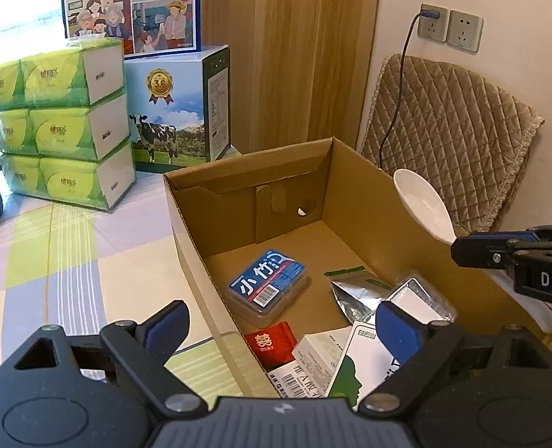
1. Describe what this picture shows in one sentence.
A black gripper is in front of an open cardboard box holding assorted packaged items, with green-and-white packs and a blue box on the surface behind it.
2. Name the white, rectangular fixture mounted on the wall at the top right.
A wall power outlet
3. Next, the distance between the point at pixel (356, 295) and the point at pixel (267, 286). (in cm) Return JSON.
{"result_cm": 9.1}
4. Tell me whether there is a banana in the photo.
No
5. How far does the small red packet at pixel (270, 342) lie from the point of view of this shot, in cm? Return JSON.
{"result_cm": 30.2}
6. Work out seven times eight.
56
